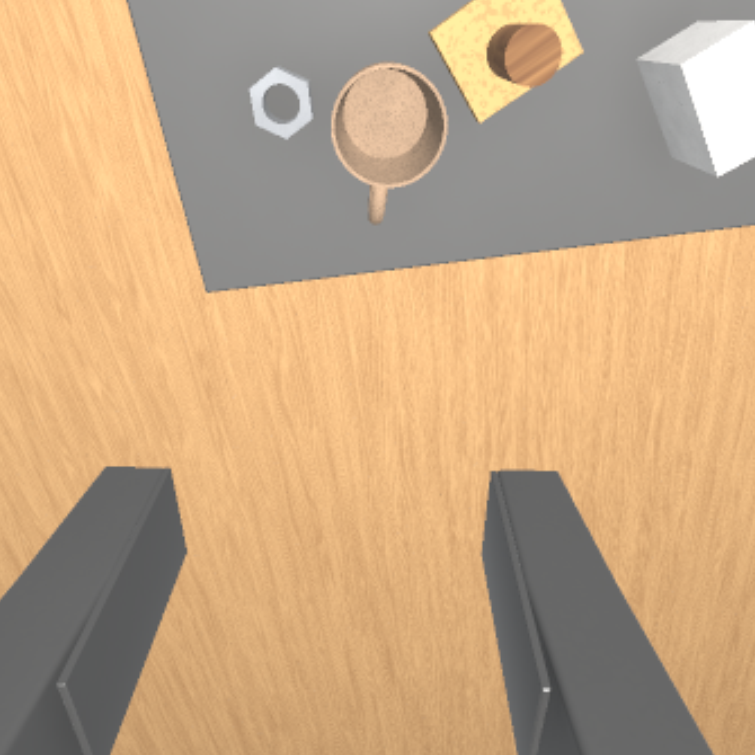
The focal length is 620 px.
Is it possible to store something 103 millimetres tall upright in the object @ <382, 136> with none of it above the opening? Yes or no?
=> No
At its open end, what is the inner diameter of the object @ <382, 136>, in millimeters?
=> 66 millimetres
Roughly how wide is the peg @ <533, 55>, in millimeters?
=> 33 millimetres
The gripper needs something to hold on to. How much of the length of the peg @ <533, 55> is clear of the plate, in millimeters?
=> 58 millimetres
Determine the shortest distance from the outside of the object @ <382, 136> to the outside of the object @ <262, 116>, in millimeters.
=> 17 millimetres
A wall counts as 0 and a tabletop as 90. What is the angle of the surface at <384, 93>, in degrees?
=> 90 deg
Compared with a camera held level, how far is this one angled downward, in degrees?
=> 60 deg
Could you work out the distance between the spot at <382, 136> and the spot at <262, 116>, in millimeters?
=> 83 millimetres
